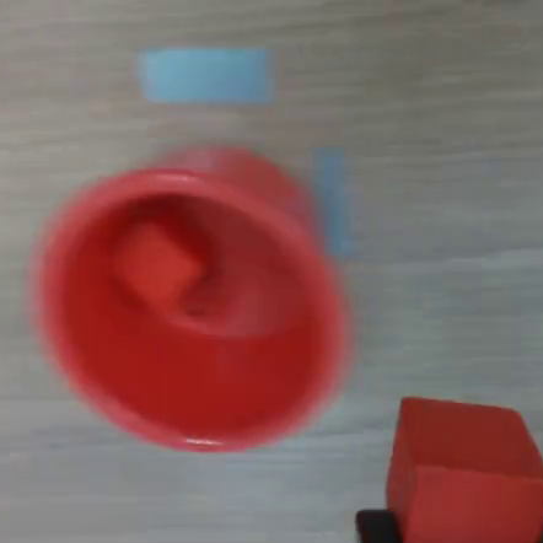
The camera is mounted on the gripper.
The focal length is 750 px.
| nearer to lens (the red cube at column 469, row 484 / the red cup) | red cube |
| required jaw opening for the red cup (centimeters) | 9 |
| the red cube at column 469, row 484 ↔ the red cup at column 191, row 310 distance (centimeters) | 18 |
